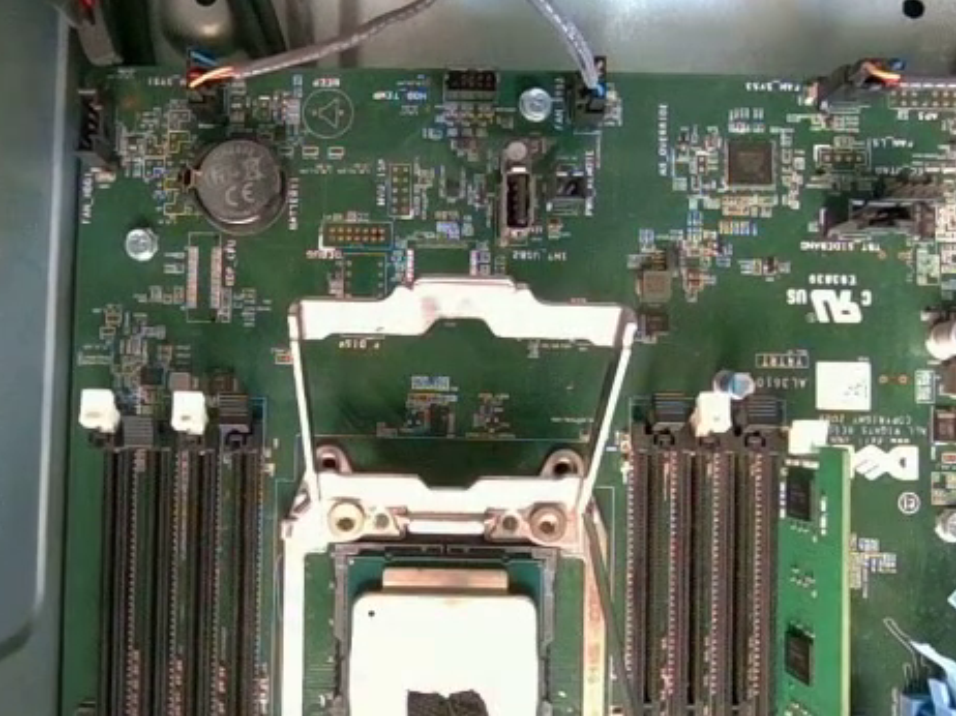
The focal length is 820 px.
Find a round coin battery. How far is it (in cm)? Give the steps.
Location: (241, 183)
Edge pixels: (212, 148), (271, 221)
Size in pixels = √((271 − 212)² + (221 − 148)²) = 94 px
Physical size ≈ 2.2 cm
Distance from the camera = focal length × physical size / size in pixels = 820 × 2.2 / 94 = 19.2 cm
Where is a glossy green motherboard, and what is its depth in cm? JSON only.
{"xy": [712, 288], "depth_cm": 19.5}
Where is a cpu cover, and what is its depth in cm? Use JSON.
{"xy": [454, 305], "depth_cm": 14.2}
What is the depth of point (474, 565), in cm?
18.7
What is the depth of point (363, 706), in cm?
18.4
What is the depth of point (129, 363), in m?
0.196
